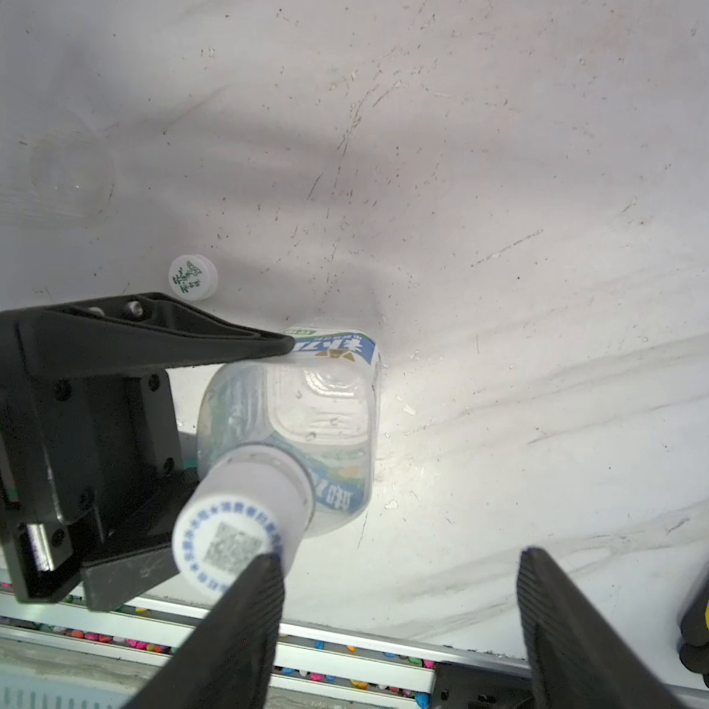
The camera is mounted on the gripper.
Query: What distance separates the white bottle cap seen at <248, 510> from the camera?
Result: Seen from the camera, the white bottle cap seen at <248, 510> lies at a depth of 3.9 in.
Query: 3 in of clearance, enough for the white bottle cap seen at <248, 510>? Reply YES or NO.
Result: YES.
